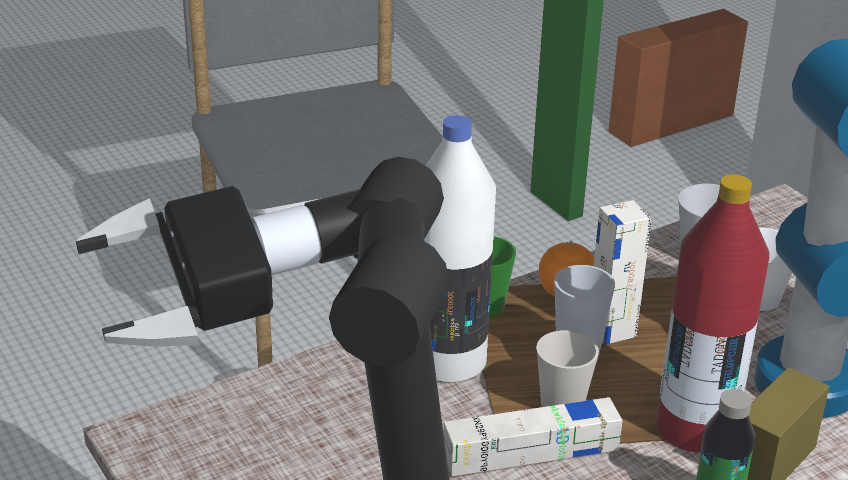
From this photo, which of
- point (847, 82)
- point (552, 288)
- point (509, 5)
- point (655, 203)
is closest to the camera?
point (847, 82)

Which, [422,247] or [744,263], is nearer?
[422,247]

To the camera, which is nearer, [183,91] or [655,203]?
[655,203]

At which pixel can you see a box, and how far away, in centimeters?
[531, 436], 144.8 centimeters

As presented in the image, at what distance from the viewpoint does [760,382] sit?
1.571m

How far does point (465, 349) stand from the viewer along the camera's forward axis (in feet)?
5.124

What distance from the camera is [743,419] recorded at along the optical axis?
4.429ft

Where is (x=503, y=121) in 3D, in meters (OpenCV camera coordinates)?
(0.212, -0.316, 3.705)

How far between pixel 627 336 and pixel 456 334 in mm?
232

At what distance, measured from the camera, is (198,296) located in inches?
42.24

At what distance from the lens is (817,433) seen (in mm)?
1490

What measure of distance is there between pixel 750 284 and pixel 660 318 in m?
0.323

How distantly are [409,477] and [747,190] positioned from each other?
49.0 cm

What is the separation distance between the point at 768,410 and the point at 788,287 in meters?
0.372

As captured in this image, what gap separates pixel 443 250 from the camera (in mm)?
1487

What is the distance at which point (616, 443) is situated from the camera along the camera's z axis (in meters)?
1.484

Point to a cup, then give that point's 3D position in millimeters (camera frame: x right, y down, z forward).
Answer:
(583, 300), at (176, 67, 1539)

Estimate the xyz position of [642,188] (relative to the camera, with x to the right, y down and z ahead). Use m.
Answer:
(0.538, -0.127, 3.428)

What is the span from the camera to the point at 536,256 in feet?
10.385
